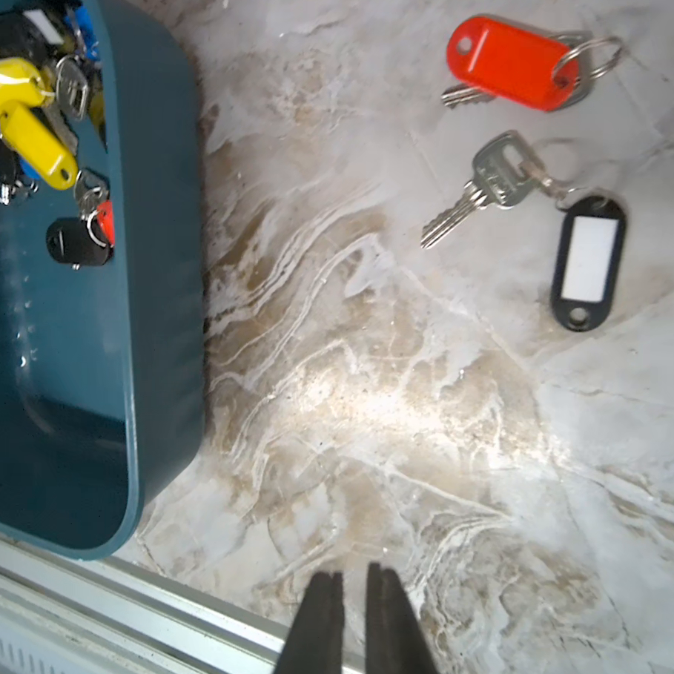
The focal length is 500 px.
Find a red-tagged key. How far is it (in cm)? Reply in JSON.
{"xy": [501, 56], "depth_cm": 18.4}
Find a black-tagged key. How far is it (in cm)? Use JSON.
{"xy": [595, 219], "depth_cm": 18.4}
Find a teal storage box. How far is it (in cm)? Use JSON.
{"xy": [41, 359], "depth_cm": 30.7}
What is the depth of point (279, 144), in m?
0.227
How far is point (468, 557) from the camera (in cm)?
23.4
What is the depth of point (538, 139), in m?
0.189
